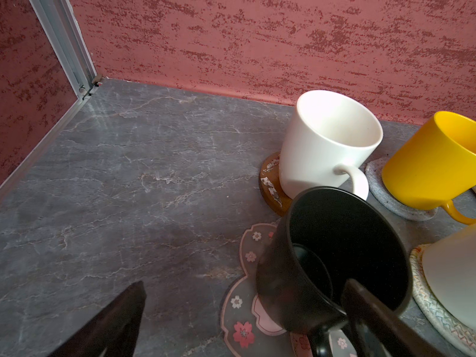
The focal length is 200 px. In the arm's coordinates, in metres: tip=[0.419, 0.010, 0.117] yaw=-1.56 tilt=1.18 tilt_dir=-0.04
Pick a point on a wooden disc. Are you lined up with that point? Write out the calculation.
Wooden disc: at (270, 185)
Where the gripper would land if it went straight down: (225, 325)
Gap right in the image: about 0.050 m
Gap up in the image: about 0.138 m
Image right, in the arm's axes = (cos(yaw), sin(yaw)) = (cos(-1.56), sin(-1.56)) = (0.011, -1.000)
Image up, in the arm's axes = (-sin(yaw), cos(yaw)) = (1.000, 0.011)
Move = gap right * image right + gap up * image up = 0.050 * (0.011, -1.000) + 0.138 * (1.000, 0.011) = (0.139, -0.048) m
Goal = tip + move = (0.419, 0.010) + (0.139, -0.048) = (0.558, -0.038) m
Length of the move = sqrt(0.139^2 + (-0.048)^2) = 0.147 m
Lined up (within 0.02 m)? 0.147 >= 0.02, so no
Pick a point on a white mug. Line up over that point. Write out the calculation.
White mug: at (325, 142)
Where the gripper would land if it went straight down: (225, 325)
Gap right in the image: about 0.069 m
Gap up in the image: about 0.105 m
Image right, in the arm's axes = (cos(yaw), sin(yaw)) = (cos(-1.56), sin(-1.56)) = (0.011, -1.000)
Image up, in the arm's axes = (-sin(yaw), cos(yaw)) = (1.000, 0.011)
Move = gap right * image right + gap up * image up = 0.069 * (0.011, -1.000) + 0.105 * (1.000, 0.011) = (0.106, -0.068) m
Goal = tip + move = (0.419, 0.010) + (0.106, -0.068) = (0.525, -0.058) m
Length of the move = sqrt(0.106^2 + (-0.068)^2) = 0.126 m
Lined up before moving (within 0.02 m)? 0.126 >= 0.02, so no
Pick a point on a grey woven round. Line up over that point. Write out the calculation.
Grey woven round: at (391, 200)
Where the gripper would land if it went straight down: (225, 325)
Gap right in the image: about 0.230 m
Gap up in the image: about 0.139 m
Image right, in the arm's axes = (cos(yaw), sin(yaw)) = (cos(-1.56), sin(-1.56)) = (0.011, -1.000)
Image up, in the arm's axes = (-sin(yaw), cos(yaw)) = (1.000, 0.011)
Move = gap right * image right + gap up * image up = 0.230 * (0.011, -1.000) + 0.139 * (1.000, 0.011) = (0.142, -0.228) m
Goal = tip + move = (0.419, 0.010) + (0.142, -0.228) = (0.561, -0.218) m
Length of the move = sqrt(0.142^2 + (-0.228)^2) = 0.269 m
Lined up before moving (within 0.02 m)? 0.269 >= 0.02, so no
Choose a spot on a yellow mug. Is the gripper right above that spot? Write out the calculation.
Yellow mug: at (442, 161)
Where the gripper would land if it went straight down: (225, 325)
Gap right in the image: about 0.227 m
Gap up in the image: about 0.133 m
Image right, in the arm's axes = (cos(yaw), sin(yaw)) = (cos(-1.56), sin(-1.56)) = (0.011, -1.000)
Image up, in the arm's axes = (-sin(yaw), cos(yaw)) = (1.000, 0.011)
Move = gap right * image right + gap up * image up = 0.227 * (0.011, -1.000) + 0.133 * (1.000, 0.011) = (0.135, -0.226) m
Goal = tip + move = (0.419, 0.010) + (0.135, -0.226) = (0.554, -0.216) m
Length of the move = sqrt(0.135^2 + (-0.226)^2) = 0.263 m
Lined up (within 0.02 m)? 0.263 >= 0.02, so no
